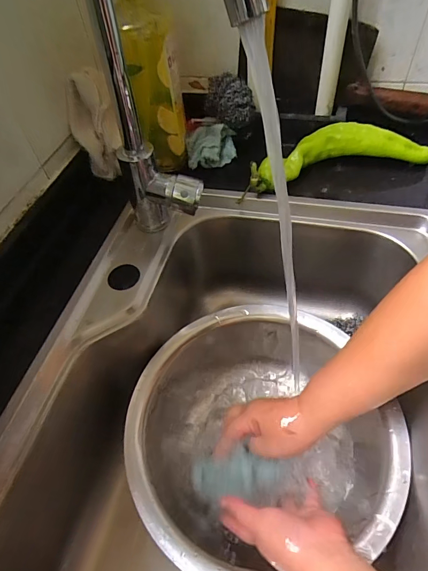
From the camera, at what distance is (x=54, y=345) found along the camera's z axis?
0.399 metres

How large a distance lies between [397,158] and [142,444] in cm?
50.7

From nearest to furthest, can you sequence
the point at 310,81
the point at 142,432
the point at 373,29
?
the point at 142,432 < the point at 373,29 < the point at 310,81

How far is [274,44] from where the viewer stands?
543 millimetres

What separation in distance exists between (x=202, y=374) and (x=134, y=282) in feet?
0.583

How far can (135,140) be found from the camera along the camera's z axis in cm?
41.0

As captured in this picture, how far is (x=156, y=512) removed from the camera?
367 mm

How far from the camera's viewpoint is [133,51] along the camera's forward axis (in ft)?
1.521

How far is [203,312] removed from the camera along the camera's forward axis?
601 millimetres

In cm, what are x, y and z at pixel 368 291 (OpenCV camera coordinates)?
(22.6, 0.9, 53.0)

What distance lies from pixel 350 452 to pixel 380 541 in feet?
0.412

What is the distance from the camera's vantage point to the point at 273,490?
15.66 inches

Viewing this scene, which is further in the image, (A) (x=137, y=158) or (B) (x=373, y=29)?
(B) (x=373, y=29)

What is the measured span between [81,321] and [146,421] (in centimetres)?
13.9

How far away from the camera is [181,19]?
533mm

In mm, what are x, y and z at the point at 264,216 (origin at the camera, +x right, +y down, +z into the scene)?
(71, -97, 511)

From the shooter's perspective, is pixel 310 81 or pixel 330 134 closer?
pixel 330 134

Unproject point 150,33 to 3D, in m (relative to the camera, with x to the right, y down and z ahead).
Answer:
(-0.075, -0.296, 0.426)

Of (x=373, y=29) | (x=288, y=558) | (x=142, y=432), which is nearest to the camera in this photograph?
(x=288, y=558)

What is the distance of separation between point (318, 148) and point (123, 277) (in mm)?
325

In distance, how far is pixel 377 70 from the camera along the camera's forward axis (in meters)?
0.536

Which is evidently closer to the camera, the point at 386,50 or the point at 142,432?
the point at 142,432

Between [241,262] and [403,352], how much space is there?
11.85 inches
